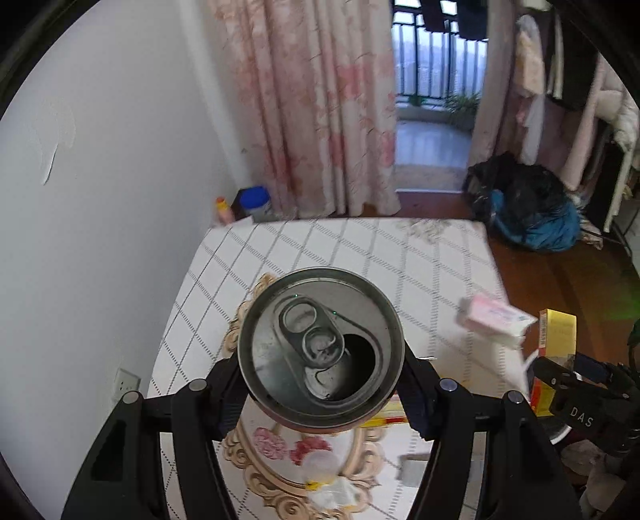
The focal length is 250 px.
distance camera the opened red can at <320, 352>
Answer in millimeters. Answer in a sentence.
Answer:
From where the picture was taken, the opened red can at <320, 352> is about 80 mm away.
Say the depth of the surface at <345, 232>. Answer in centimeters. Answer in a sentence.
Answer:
The distance from the camera to the surface at <345, 232> is 43.7 cm.
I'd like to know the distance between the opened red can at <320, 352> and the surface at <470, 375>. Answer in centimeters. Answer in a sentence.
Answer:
The direct distance between the opened red can at <320, 352> and the surface at <470, 375> works out to 28.8 cm.
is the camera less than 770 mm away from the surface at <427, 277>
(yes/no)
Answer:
yes
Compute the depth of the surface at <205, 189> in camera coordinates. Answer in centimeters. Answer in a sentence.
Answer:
Relative to the camera, the surface at <205, 189> sits at a depth of 90.8 cm.
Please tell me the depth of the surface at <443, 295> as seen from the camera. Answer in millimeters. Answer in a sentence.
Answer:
From the lens, the surface at <443, 295> is about 339 mm away.
